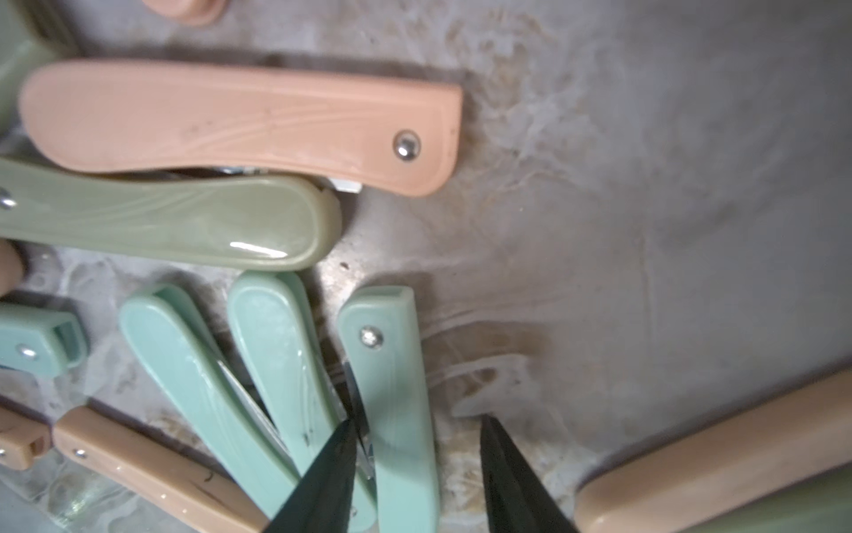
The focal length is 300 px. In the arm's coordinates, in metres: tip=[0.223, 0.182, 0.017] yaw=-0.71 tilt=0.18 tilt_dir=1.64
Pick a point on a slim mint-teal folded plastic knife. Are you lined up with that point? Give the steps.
Slim mint-teal folded plastic knife: pixel (392, 369)
Where the gripper would land: (421, 435)
Gap right in the picture ≈ -0.008 m
Gap up in the picture ≈ 0.026 m
Picture right, in the arm's axes = (cos(yaw), sin(yaw)) = (cos(-0.71), sin(-0.71)) = (0.758, -0.652)
Picture up, in the arm's axes = (-sin(yaw), cos(yaw)) = (0.652, 0.758)
Move = gap right × picture right + gap up × picture up = -0.008 × (0.758, -0.652) + 0.026 × (0.652, 0.758) = (0.011, 0.025) m
Target = tip + move = (0.223, 0.182) + (0.011, 0.025) = (0.234, 0.207) m
Distance to move = √(0.011² + 0.025²) = 0.027 m
Lined up (within 0.02 m)? 0.027 ≥ 0.02, so no
